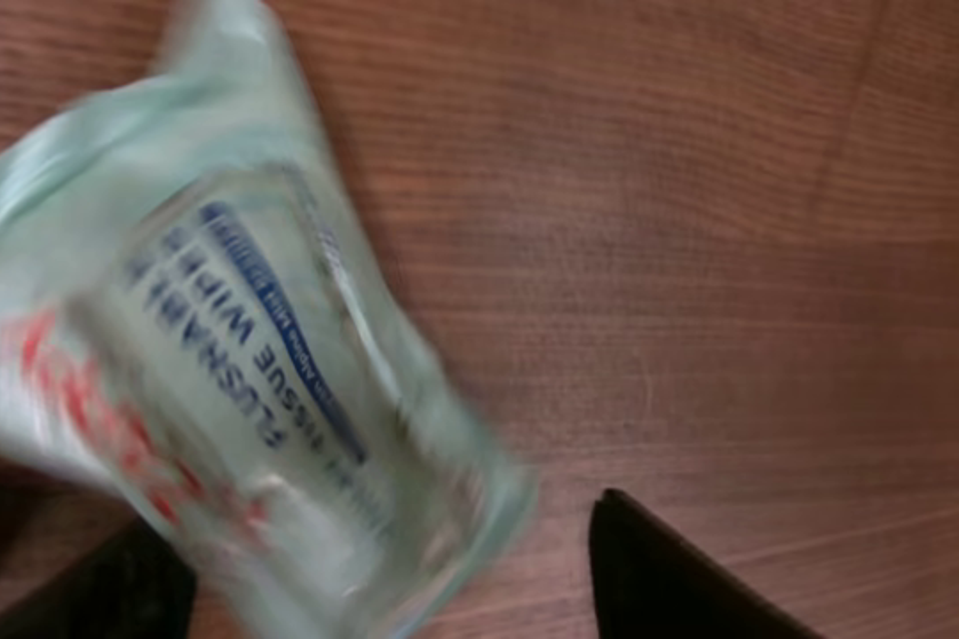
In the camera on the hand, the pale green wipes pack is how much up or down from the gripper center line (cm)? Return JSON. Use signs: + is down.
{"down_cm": -2.5}
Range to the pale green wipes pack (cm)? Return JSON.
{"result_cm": 11.2}
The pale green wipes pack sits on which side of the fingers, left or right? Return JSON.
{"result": "left"}
